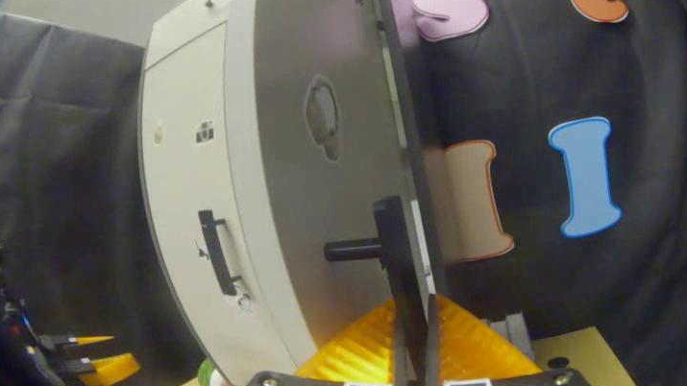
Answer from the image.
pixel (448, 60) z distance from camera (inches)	22.8
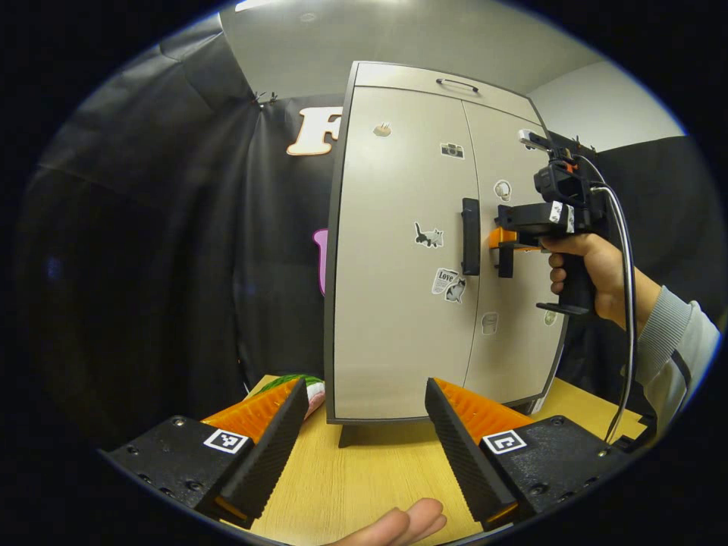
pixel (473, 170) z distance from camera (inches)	15.2
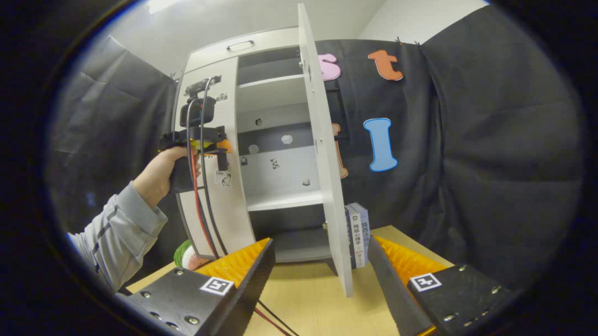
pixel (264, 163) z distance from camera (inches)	32.5
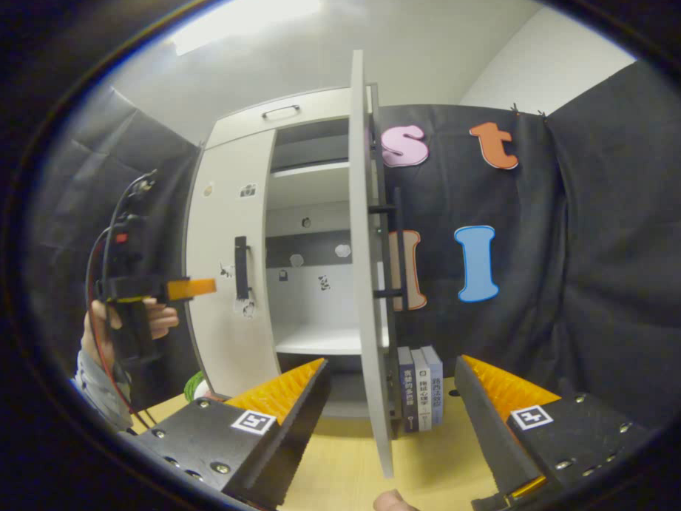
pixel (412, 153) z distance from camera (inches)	30.3
